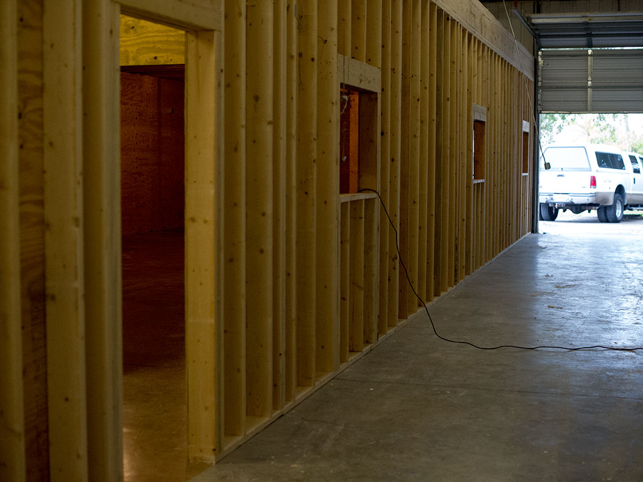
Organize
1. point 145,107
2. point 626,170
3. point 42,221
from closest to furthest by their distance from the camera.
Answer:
point 42,221 < point 145,107 < point 626,170

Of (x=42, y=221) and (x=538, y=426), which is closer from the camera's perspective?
(x=42, y=221)

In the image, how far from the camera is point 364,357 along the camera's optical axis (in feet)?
21.5

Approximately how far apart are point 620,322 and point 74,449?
617cm

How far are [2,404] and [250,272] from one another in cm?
201

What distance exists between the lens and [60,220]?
308 centimetres

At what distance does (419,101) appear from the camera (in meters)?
8.33

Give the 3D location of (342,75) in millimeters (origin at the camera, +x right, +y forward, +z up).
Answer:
(156, 5890, 1241)

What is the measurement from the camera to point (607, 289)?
9850 millimetres

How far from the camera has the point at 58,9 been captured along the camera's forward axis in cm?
303

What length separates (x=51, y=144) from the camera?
306 cm

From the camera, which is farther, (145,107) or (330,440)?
(145,107)

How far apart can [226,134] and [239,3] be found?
729 millimetres

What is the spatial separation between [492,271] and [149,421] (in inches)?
301

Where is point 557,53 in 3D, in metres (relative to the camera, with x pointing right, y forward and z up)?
(5.55, 18.46, 4.41)

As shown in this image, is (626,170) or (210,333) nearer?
(210,333)

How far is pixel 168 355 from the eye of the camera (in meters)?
6.60

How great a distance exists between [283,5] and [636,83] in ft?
50.3

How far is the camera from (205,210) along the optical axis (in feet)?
13.6

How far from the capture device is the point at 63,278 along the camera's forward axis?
3095 millimetres

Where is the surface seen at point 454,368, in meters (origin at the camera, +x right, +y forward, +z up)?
(1.04, 6.15, -1.00)

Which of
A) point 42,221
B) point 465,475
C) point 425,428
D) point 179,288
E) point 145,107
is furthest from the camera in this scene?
point 145,107

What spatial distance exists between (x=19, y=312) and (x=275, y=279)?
7.18 feet
